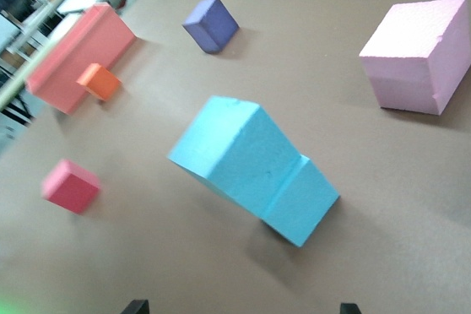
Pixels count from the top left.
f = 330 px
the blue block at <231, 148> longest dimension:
13.5 cm
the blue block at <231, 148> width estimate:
6.1 cm
